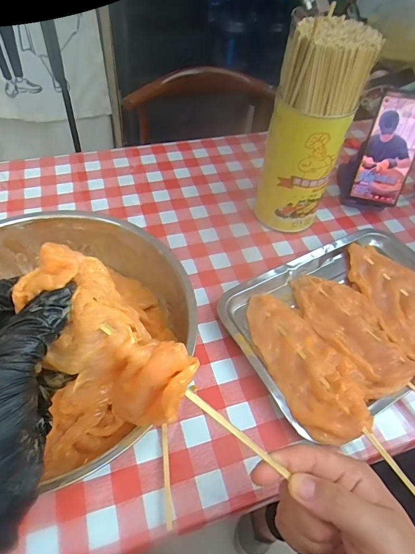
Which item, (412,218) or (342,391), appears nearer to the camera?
(342,391)

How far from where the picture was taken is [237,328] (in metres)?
0.425

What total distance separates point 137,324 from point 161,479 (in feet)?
0.588

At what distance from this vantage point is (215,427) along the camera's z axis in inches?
14.39

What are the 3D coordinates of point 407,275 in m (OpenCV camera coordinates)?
(0.263, -0.002, 0.472)

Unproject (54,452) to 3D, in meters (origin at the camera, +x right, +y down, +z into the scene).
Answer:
(-0.124, 0.142, 0.292)

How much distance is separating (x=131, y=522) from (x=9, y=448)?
19.3 centimetres

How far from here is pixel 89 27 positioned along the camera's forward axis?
1.043m

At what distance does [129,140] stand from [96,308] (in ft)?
4.143

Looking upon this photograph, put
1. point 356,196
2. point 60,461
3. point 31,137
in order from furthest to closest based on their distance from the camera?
point 31,137 → point 356,196 → point 60,461

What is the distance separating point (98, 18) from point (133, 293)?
3.336ft

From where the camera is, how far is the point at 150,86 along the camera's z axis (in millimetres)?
878

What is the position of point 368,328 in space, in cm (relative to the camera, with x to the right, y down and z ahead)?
(18.7, 6.0, 41.9)

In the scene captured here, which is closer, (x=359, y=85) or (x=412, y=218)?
(x=359, y=85)

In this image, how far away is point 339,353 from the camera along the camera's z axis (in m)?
0.392

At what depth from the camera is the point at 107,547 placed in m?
0.299

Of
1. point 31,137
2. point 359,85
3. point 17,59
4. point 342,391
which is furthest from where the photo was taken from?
point 31,137

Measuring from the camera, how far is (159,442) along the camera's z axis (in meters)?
0.352

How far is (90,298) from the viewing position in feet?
0.704

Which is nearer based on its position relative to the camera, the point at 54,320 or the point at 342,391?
the point at 54,320

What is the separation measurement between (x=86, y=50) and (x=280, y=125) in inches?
35.96

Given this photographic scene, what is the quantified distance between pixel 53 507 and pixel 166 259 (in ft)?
0.805

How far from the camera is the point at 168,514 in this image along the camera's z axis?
310 millimetres
